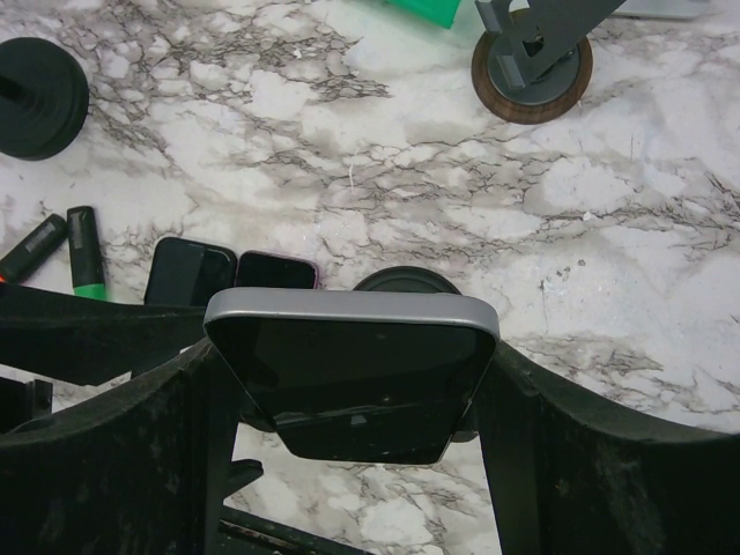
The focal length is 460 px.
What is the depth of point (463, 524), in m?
0.365
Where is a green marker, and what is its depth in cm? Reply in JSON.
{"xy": [86, 260], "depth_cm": 40.0}
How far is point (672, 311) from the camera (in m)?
0.347
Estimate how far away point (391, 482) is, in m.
0.373
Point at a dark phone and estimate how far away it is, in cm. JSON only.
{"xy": [191, 271], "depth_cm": 38.7}
